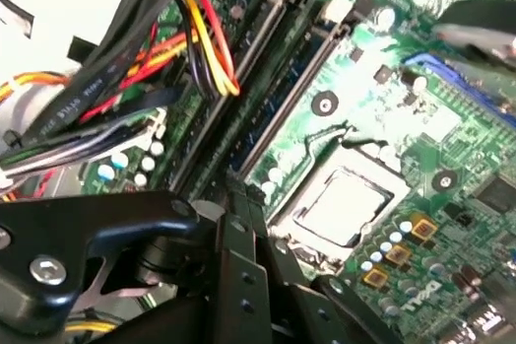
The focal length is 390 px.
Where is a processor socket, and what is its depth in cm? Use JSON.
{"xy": [350, 192], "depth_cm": 18.8}
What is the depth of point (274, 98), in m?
0.162
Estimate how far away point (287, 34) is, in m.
0.149
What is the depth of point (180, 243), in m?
0.110
